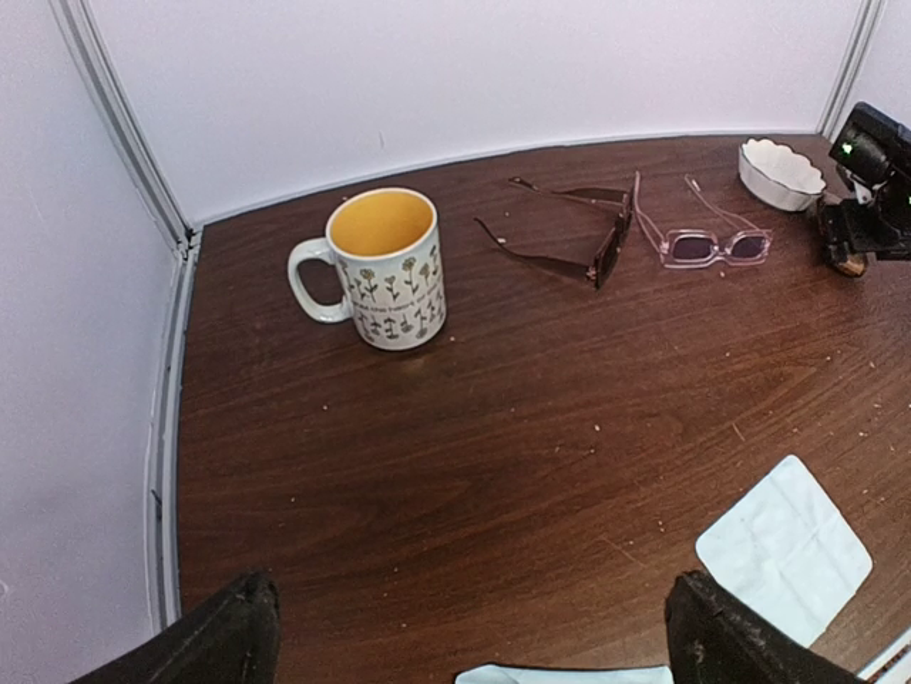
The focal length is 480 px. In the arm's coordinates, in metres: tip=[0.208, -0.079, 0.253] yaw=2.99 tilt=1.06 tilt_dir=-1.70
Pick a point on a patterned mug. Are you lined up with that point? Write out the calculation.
Patterned mug: pixel (365, 238)
Spot straight below the gripper: (486, 645)
Offset right in the image ≈ -0.102 m
Offset up in the image ≈ 0.306 m
Image right, in the arm's axes = (cos(yaw), sin(yaw)) = (cos(2.99), sin(2.99)) = (-0.989, 0.151)
Image up, in the arm's axes = (-sin(yaw), cos(yaw)) = (-0.151, -0.989)
Move = offset right × image right + offset up × image up = -0.102 × (-0.989, 0.151) + 0.306 × (-0.151, -0.989) = (0.055, -0.318) m
Goal = tip + move = (0.208, -0.079) + (0.055, -0.318) = (0.263, -0.397) m
Length of the move = √(0.055² + (-0.318)²) = 0.323 m
Lined up (within 0.02 m)? 0.323 ≥ 0.02, so no
